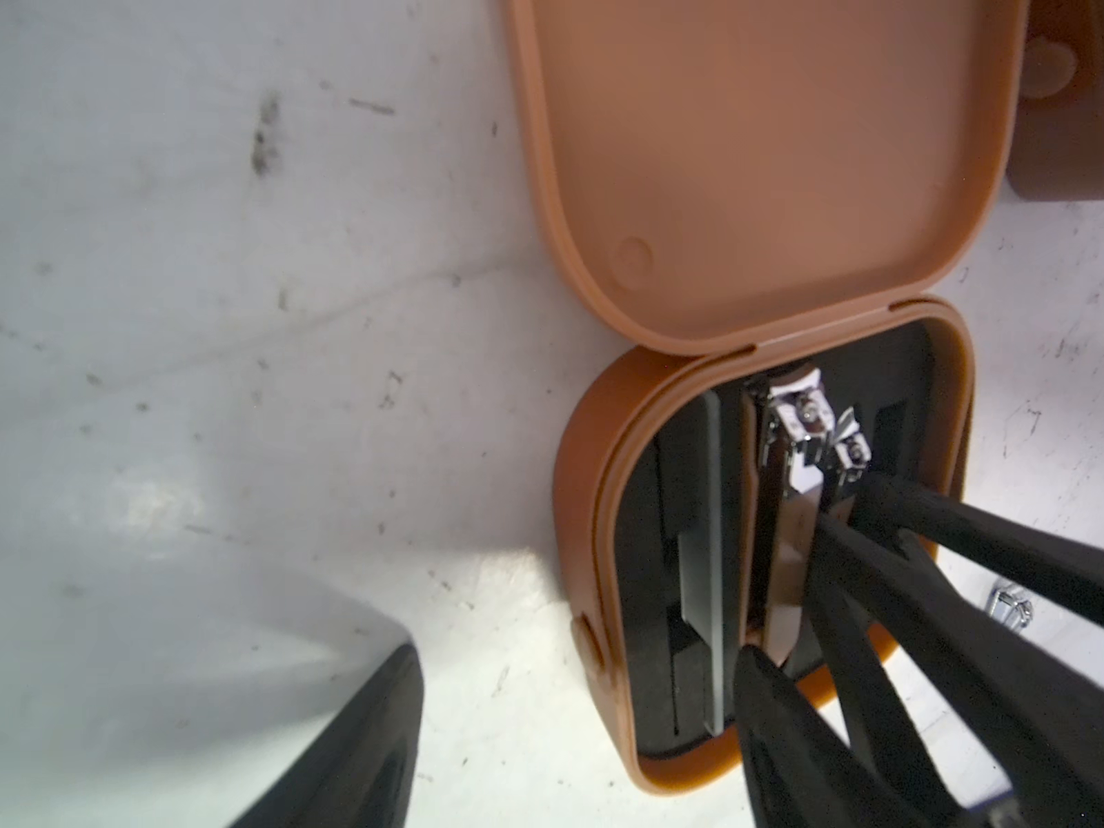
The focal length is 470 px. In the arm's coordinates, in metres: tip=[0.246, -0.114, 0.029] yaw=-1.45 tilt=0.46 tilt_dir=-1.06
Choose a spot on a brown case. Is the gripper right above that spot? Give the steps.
Brown case: pixel (766, 153)
Going straight down, the gripper lands at: (580, 664)
Error right in the picture ~ 0.036 m
Error up in the picture ~ 0.092 m
Picture right, in the arm's axes = (cos(yaw), sin(yaw)) = (cos(-1.45), sin(-1.45)) = (0.121, -0.993)
Picture up, in the arm's axes = (-sin(yaw), cos(yaw)) = (0.993, 0.121)
Move = error right * picture right + error up * picture up = 0.036 * (0.121, -0.993) + 0.092 * (0.993, 0.121) = (0.096, -0.025) m
Target = tip + move = (0.246, -0.114) + (0.096, -0.025) = (0.342, -0.139) m
Distance to move = sqrt(0.096**2 + (-0.025)**2) = 0.099 m
Lined up (within 0.02 m)? 0.099 >= 0.02, so no
